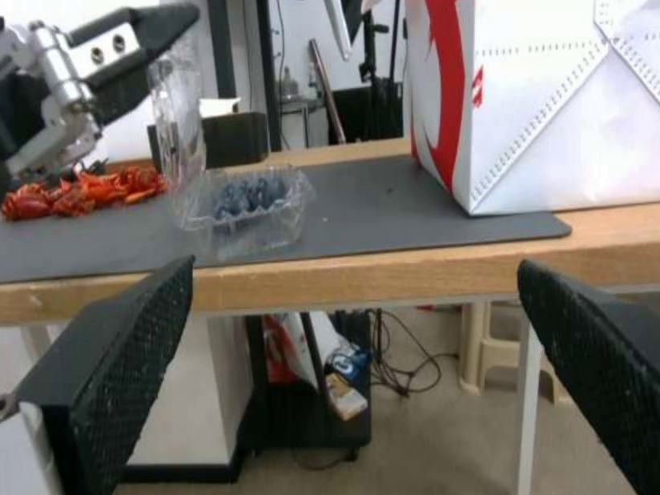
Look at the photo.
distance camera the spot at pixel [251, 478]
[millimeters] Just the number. 1209
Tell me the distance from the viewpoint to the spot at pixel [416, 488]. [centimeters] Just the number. 114.3
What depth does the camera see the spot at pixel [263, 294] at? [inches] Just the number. 11.6
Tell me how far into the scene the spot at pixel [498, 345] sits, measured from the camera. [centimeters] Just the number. 144.5
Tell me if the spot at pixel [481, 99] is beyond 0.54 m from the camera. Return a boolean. false
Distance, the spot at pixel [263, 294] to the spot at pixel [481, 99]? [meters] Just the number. 0.204
